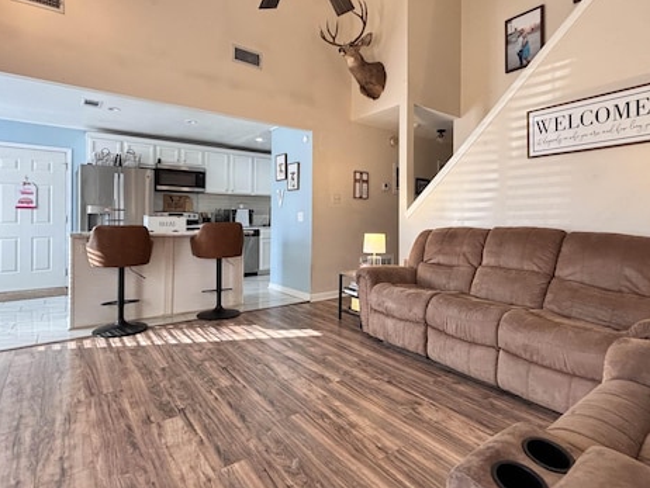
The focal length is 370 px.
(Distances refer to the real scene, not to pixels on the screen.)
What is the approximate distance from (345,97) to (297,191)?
1.46 metres

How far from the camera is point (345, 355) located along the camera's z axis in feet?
9.94

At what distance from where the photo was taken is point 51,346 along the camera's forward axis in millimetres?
3285

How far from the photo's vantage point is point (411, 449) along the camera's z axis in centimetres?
182

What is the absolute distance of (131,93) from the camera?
361cm

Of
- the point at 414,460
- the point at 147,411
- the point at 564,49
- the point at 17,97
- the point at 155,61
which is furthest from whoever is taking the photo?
the point at 17,97

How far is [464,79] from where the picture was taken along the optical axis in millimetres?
4765

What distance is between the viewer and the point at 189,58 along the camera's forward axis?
3.90 metres

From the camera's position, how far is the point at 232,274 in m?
4.58

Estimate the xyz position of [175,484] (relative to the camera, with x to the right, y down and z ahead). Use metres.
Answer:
(-0.60, 0.97, 1.63)

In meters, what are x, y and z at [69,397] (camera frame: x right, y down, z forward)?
(-1.51, 0.90, 2.40)

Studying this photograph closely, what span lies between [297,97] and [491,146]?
8.18 ft

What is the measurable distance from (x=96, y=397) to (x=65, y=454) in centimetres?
57

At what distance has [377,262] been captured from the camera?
13.6 feet

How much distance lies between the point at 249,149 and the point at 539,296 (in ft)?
19.7

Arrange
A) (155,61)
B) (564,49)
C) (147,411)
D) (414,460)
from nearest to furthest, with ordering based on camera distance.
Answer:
(414,460) < (147,411) < (564,49) < (155,61)

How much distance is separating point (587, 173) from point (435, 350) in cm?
171

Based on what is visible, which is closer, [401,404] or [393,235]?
[401,404]

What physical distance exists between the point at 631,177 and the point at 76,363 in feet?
13.5

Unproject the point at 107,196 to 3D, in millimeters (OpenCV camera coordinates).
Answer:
(-3232, -745, 5779)

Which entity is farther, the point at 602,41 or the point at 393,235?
the point at 393,235

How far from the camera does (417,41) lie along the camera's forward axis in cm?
427

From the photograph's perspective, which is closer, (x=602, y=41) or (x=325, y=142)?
(x=602, y=41)
